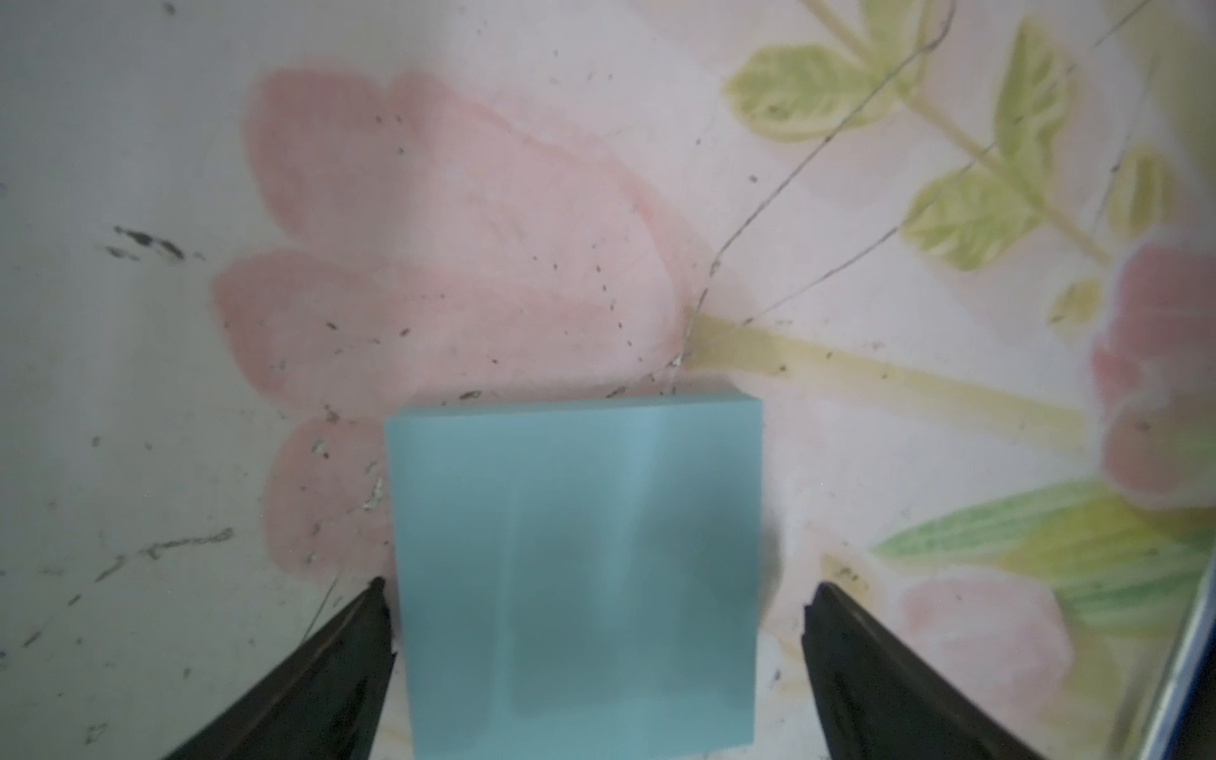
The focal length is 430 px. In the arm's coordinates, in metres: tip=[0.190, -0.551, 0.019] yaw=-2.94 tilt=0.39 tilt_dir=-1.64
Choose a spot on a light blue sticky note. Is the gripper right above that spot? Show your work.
Light blue sticky note: at (576, 518)
Going straight down, the gripper lands at: (600, 611)
Offset right in the picture ≈ -0.005 m
Offset up in the picture ≈ 0.022 m
Picture right, in the arm's axes = (cos(yaw), sin(yaw)) = (cos(-2.94), sin(-2.94)) = (-0.980, -0.200)
Picture up, in the arm's axes = (-sin(yaw), cos(yaw)) = (0.200, -0.980)
Move = offset right * picture right + offset up * picture up = -0.005 * (-0.980, -0.200) + 0.022 * (0.200, -0.980) = (0.009, -0.021) m
Goal = tip + move = (0.190, -0.551) + (0.009, -0.021) = (0.199, -0.572) m
Length of the move = sqrt(0.009^2 + (-0.021)^2) = 0.023 m
Lined up (within 0.02 m)? 0.023 >= 0.02, so no
